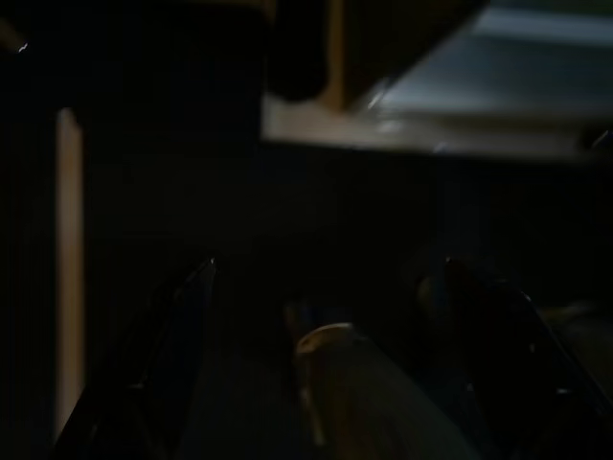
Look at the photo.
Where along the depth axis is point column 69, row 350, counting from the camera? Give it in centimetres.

62.6 centimetres

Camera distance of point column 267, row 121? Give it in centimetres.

70.0 centimetres

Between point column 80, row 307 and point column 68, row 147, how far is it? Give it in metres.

0.265 metres

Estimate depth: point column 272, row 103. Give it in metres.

0.691 metres

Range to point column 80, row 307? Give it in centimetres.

63.5 centimetres

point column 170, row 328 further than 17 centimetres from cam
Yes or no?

no

